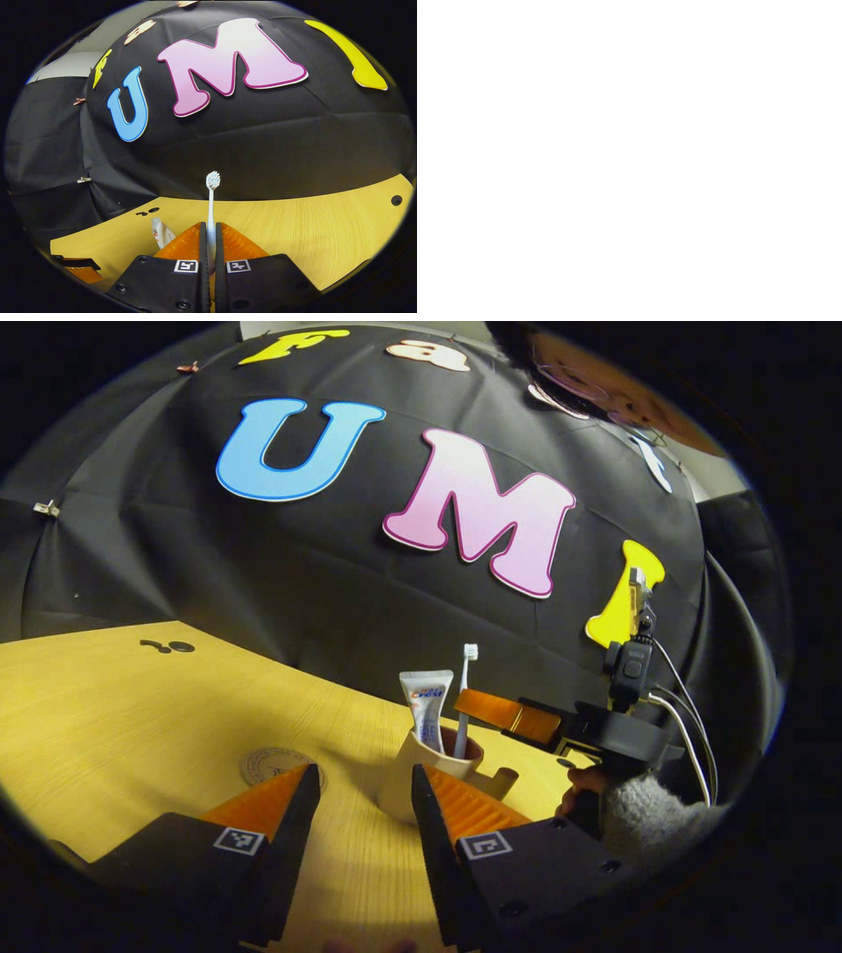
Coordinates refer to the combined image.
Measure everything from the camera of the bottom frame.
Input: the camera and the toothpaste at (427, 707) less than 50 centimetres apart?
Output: yes
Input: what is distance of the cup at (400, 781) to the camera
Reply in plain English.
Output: The distance from the camera to the cup at (400, 781) is 23.5 centimetres.
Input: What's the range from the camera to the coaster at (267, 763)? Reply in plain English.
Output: The coaster at (267, 763) has a depth from the camera of 23.5 centimetres.
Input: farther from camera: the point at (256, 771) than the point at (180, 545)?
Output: no
